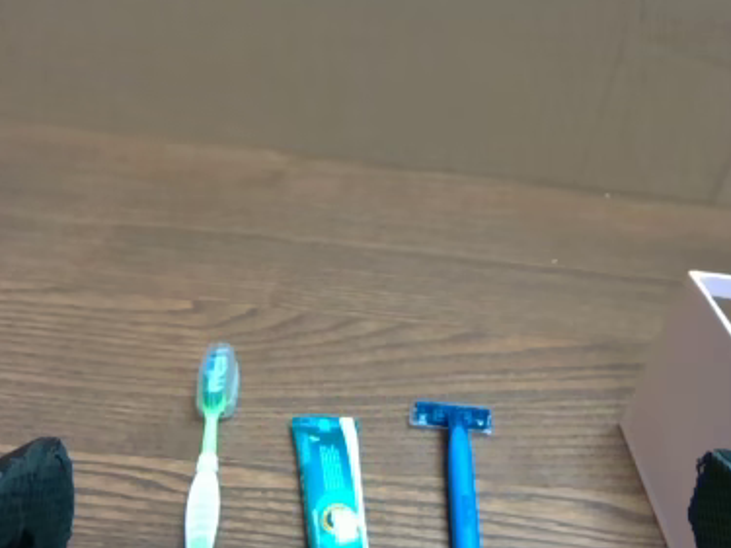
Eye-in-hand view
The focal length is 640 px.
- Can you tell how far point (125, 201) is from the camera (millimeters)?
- 493 mm
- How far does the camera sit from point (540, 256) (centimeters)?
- 50.2 cm
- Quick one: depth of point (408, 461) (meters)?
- 0.313 m
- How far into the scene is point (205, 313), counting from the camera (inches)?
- 15.4 in
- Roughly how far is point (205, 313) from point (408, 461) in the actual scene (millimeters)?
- 157 mm
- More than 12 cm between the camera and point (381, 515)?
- yes
